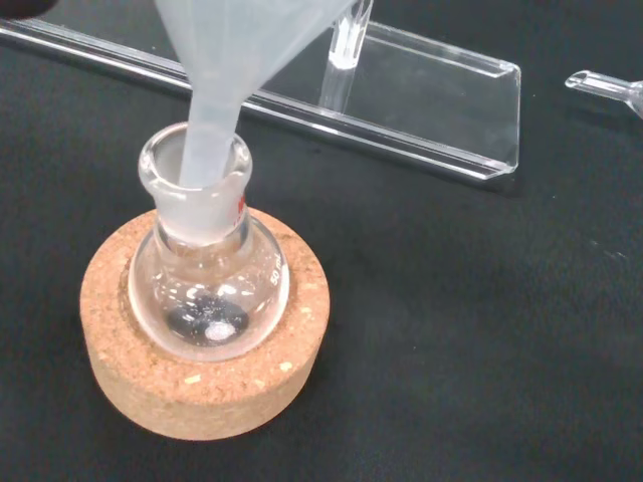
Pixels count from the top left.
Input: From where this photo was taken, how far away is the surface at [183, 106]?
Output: The distance from the camera to the surface at [183, 106] is 29.1 cm.
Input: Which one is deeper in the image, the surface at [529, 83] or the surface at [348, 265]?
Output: Of the surface at [348, 265] and the surface at [529, 83], the more distant from the viewpoint is the surface at [529, 83].
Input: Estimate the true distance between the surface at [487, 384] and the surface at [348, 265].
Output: In the real scene, the surface at [487, 384] and the surface at [348, 265] are separated by 7.0 cm, point to point.
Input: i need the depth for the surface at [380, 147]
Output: The surface at [380, 147] is at a depth of 29.7 cm.
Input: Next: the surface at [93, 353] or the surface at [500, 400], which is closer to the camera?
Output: The nearer to the camera, of the surface at [93, 353] and the surface at [500, 400], is the surface at [93, 353].
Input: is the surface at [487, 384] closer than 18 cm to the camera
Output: no
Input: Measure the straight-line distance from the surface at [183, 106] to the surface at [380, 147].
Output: The real-world distance between the surface at [183, 106] and the surface at [380, 147] is approximately 9.6 cm.
